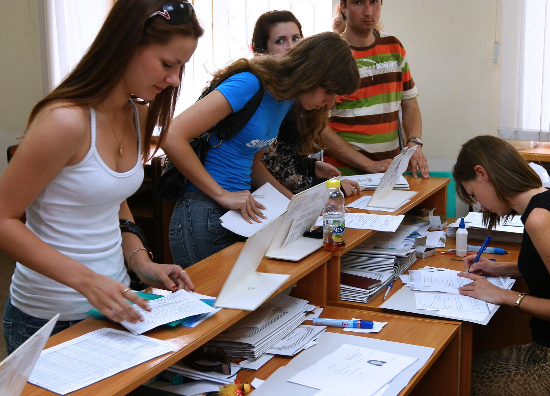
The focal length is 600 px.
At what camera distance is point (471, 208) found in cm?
378

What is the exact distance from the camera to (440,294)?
6.69 feet

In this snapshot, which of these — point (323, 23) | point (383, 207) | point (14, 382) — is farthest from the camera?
point (323, 23)

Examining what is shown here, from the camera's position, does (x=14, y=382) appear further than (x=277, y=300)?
No

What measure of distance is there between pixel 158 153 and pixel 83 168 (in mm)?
2785

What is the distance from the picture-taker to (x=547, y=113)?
3.71 metres

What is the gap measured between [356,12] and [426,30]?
1.14 meters

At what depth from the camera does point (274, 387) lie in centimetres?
141

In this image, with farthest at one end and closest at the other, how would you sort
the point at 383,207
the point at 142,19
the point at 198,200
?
the point at 383,207, the point at 198,200, the point at 142,19

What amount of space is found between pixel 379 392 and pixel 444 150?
9.72 ft

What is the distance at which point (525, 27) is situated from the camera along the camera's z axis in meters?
3.68

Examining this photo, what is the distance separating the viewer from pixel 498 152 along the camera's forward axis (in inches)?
77.1

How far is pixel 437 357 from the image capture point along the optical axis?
1.80 metres

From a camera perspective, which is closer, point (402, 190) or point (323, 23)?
point (402, 190)

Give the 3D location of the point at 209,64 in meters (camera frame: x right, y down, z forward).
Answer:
(-0.47, -0.96, 4.37)

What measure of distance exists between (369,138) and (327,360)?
5.94 ft

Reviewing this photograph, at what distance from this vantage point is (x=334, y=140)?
9.80 feet

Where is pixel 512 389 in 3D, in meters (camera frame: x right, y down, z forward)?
(0.73, 0.59, 1.84)

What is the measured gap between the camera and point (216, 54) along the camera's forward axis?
14.1 ft

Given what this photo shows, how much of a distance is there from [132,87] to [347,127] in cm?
193

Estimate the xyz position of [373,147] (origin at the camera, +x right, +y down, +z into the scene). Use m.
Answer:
(0.52, -0.26, 3.17)

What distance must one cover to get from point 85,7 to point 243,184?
315 centimetres

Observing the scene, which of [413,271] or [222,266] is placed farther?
[413,271]
